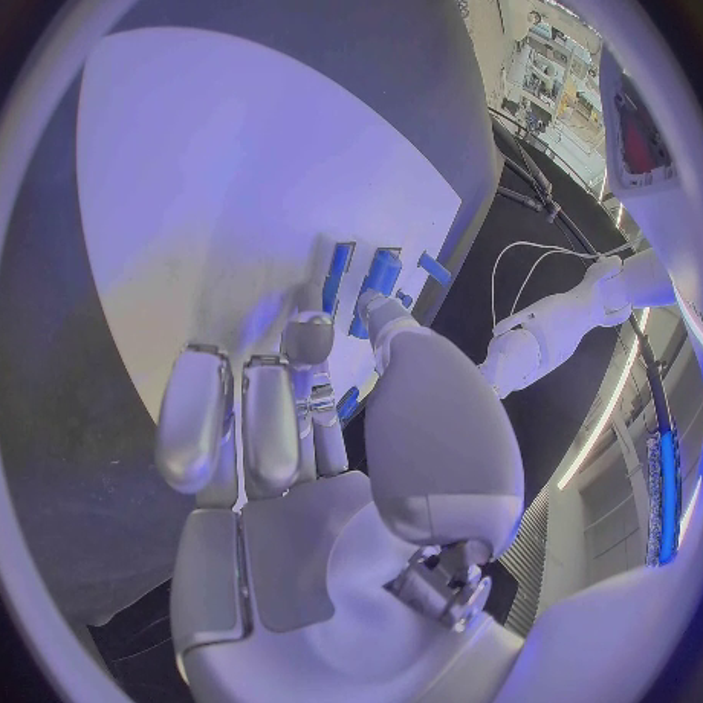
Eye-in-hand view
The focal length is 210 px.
Prompt: Give the depth of the board at pixel x=219, y=187 relative to the camera. (Unit: m)
Response: 0.059m

Prompt: How far is the spot at pixel x=265, y=306 away from the board at pixel x=219, y=187, in m?
Response: 0.058m

Prompt: Work out how far the spot at pixel x=272, y=164 is from the spot at pixel x=242, y=233. (Unit: m)
Response: 0.028m

Prompt: Quick one: depth of the spot at pixel x=242, y=233, in m?
Response: 0.077m

